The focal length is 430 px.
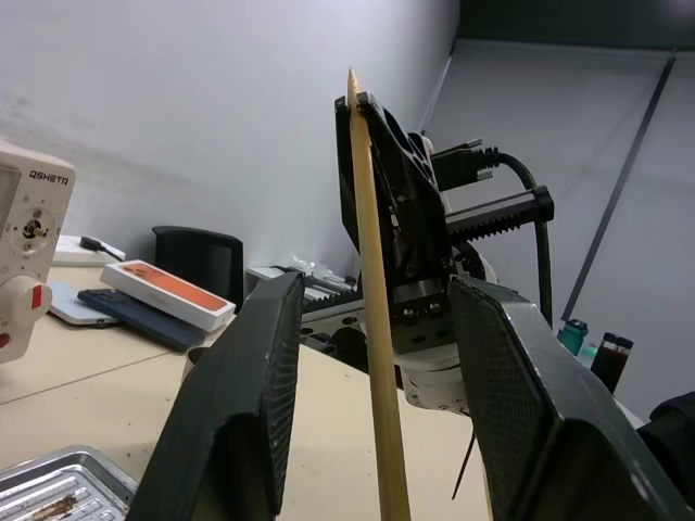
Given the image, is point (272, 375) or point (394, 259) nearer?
point (272, 375)

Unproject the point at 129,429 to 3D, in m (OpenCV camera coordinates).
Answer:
(-0.182, 0.142, 0.361)

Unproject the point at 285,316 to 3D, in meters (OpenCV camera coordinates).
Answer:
(-0.011, 0.010, 0.079)

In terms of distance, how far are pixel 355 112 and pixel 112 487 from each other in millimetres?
290

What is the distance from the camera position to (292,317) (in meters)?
0.09

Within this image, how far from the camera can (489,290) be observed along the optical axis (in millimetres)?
87

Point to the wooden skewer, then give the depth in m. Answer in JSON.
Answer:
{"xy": [375, 326], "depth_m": 0.101}

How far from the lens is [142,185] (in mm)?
926

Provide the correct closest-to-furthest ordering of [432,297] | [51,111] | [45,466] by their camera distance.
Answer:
[432,297] → [45,466] → [51,111]

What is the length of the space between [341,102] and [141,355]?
0.47 metres

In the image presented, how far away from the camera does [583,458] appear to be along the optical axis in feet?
0.21

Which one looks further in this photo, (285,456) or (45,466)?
(45,466)

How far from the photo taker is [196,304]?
0.64 metres

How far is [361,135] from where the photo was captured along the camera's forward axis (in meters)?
0.12

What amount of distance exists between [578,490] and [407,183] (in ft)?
0.37

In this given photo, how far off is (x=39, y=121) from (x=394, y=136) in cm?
81.8

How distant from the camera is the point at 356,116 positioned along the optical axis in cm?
12.7

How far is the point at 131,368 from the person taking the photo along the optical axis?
0.47 m
